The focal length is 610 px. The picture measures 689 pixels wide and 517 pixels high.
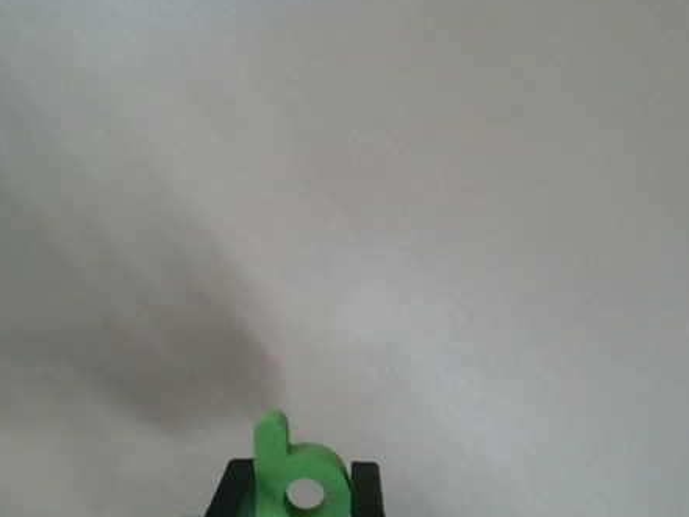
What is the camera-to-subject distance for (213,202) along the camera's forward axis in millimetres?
188

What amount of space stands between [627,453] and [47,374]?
214 mm

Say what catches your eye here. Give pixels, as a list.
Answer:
- green letter (296,492)

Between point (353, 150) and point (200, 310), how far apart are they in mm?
71

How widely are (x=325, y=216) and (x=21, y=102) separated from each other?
9.5 cm

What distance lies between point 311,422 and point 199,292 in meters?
0.058

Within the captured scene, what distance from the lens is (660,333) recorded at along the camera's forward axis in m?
0.232

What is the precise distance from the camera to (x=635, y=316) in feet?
0.751

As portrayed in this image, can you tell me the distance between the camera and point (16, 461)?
0.600 feet

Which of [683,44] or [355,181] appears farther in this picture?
[683,44]

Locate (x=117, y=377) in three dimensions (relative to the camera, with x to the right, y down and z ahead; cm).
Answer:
(-7.1, 3.7, 18.7)

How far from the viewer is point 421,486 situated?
0.709 ft

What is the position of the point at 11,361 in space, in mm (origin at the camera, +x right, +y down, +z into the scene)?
(-100, 31, 180)

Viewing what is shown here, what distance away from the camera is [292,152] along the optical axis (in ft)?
0.631

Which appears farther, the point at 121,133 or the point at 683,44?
the point at 683,44

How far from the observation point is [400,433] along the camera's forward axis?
212 mm

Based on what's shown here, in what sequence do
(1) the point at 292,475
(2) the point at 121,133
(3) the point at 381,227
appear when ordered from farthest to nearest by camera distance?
1. (3) the point at 381,227
2. (2) the point at 121,133
3. (1) the point at 292,475

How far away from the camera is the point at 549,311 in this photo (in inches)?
8.66
